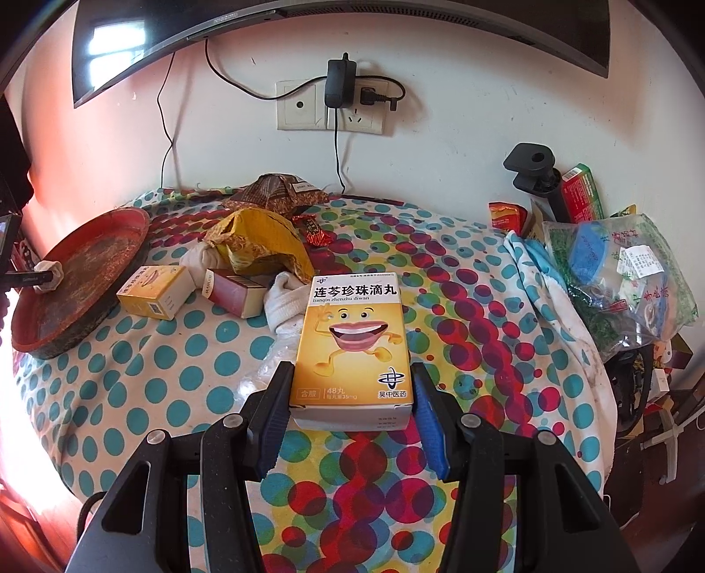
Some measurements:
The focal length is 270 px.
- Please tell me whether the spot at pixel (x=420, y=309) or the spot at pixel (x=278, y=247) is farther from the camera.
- the spot at pixel (x=420, y=309)
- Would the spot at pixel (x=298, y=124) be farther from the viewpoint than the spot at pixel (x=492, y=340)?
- yes
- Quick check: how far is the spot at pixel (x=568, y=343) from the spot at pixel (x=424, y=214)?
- approx. 284mm
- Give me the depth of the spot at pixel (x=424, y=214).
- approx. 403mm
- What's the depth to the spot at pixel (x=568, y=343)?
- approx. 210mm
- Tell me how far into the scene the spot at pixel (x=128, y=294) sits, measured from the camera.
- approx. 210mm
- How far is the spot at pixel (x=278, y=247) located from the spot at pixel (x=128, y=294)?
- approx. 172mm
